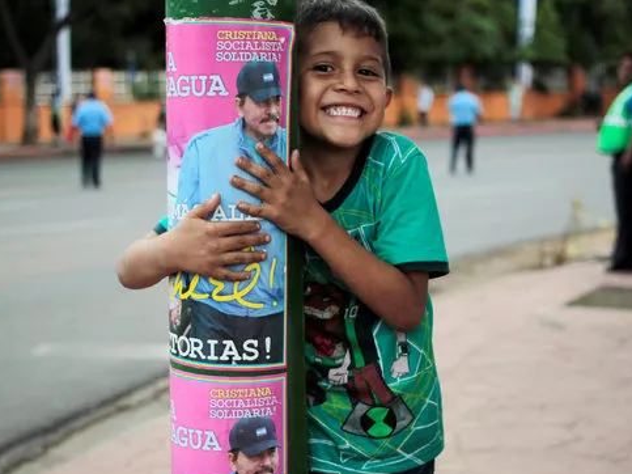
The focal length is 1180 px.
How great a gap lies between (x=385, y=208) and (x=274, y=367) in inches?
14.9

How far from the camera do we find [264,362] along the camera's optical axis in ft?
6.87

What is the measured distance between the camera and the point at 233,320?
81.3 inches

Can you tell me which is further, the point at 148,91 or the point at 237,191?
the point at 148,91

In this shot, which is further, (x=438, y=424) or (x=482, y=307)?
(x=482, y=307)

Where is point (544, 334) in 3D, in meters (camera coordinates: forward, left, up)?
(7.43, -1.44, -0.61)

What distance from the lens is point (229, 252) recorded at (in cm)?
203

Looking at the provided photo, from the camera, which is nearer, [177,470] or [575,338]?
[177,470]

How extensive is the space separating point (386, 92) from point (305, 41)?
0.66ft

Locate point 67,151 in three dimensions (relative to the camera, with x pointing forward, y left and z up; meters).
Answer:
(29.90, 6.26, 2.16)

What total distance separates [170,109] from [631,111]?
25.5 ft

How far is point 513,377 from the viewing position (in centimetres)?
630

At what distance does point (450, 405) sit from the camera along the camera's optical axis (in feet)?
18.9

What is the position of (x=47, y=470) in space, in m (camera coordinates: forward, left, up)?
(5.11, 1.16, -1.01)

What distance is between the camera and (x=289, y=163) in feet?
6.81

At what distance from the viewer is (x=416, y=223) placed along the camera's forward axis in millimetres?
2220

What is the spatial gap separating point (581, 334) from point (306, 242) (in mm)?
5512

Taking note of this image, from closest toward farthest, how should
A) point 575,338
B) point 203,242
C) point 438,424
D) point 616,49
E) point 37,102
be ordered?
point 203,242, point 438,424, point 575,338, point 37,102, point 616,49

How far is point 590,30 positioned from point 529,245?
4714 cm

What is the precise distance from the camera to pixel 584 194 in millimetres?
17375

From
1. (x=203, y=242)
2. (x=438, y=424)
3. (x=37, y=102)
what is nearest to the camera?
(x=203, y=242)

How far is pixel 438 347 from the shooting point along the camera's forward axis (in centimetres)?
713

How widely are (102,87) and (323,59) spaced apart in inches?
1355
